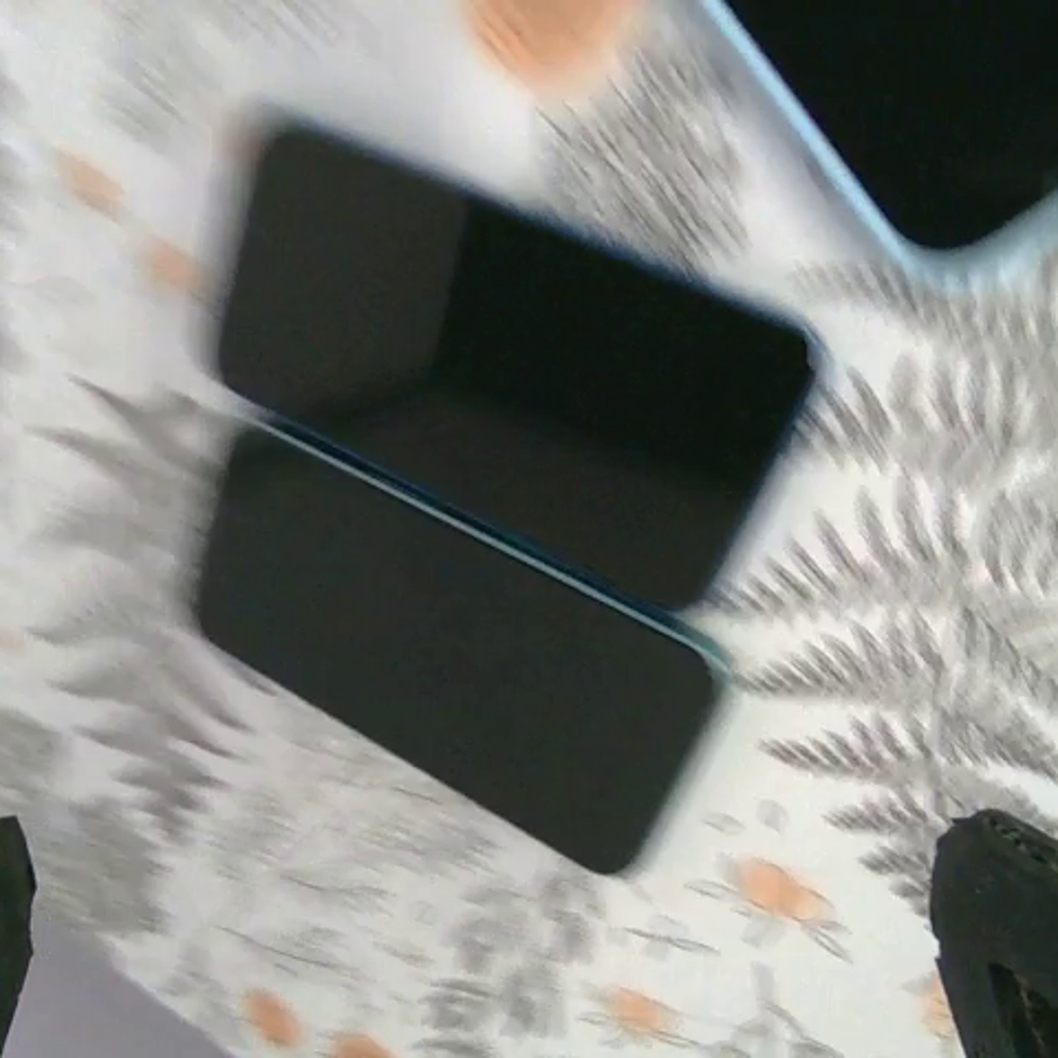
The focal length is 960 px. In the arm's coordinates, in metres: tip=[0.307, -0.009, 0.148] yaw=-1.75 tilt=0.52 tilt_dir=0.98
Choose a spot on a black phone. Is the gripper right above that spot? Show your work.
Black phone: pixel (973, 98)
Where the gripper would land: (757, 554)
Gap right in the picture ≈ 0.034 m
Gap up in the picture ≈ 0.087 m
Picture right, in the arm's axes = (cos(yaw), sin(yaw)) = (cos(-1.75), sin(-1.75)) = (-0.178, -0.984)
Picture up, in the arm's axes = (-sin(yaw), cos(yaw)) = (0.984, -0.178)
Move = gap right × picture right + gap up × picture up = 0.034 × (-0.178, -0.984) + 0.087 × (0.984, -0.178) = (0.080, -0.049) m
Goal = tip + move = (0.307, -0.009) + (0.080, -0.049) = (0.387, -0.058) m
Distance to move = √(0.080² + (-0.049)²) = 0.094 m
Lined up (within 0.02 m)? 0.094 ≥ 0.02, so no
